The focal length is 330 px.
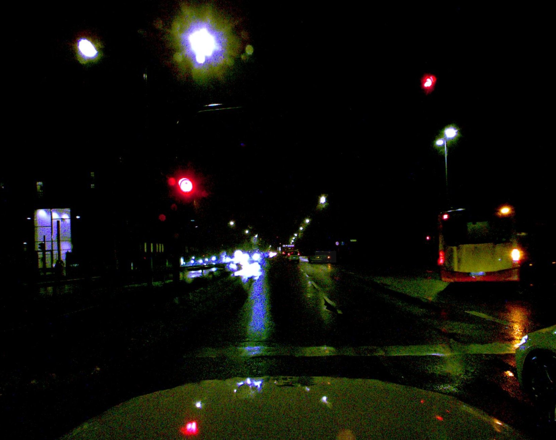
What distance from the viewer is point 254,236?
4239 cm

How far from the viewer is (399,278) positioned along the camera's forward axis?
16.9 meters

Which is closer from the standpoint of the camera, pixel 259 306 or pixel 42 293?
pixel 259 306

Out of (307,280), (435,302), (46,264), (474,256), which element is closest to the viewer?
(435,302)

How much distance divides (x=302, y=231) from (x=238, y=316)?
69.2m

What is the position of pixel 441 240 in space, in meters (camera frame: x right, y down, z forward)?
(6.13, 0.76, 12.11)

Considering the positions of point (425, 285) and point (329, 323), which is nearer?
point (329, 323)

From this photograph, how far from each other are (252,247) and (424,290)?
31.2 metres

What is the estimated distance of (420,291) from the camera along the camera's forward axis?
39.5 feet

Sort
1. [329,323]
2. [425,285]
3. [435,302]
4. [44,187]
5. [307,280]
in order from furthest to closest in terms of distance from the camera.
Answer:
[44,187] → [307,280] → [425,285] → [435,302] → [329,323]

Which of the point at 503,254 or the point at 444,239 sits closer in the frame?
the point at 503,254

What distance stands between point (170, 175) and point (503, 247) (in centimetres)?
1106

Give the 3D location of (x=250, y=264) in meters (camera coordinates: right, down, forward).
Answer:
(-4.10, 6.62, 49.43)

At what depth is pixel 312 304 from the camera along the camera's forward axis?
9573mm

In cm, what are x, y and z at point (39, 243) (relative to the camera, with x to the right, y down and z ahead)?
(-1960, 198, 2723)

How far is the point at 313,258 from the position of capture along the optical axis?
46.1m

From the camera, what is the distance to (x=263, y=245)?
42.3 metres

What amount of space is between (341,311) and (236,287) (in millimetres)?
6001

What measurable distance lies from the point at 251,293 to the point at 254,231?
1187 inches

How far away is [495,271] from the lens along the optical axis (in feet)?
36.5

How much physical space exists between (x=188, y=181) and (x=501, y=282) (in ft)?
35.2

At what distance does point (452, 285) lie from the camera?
13.8 meters

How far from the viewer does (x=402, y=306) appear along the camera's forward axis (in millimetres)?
9031
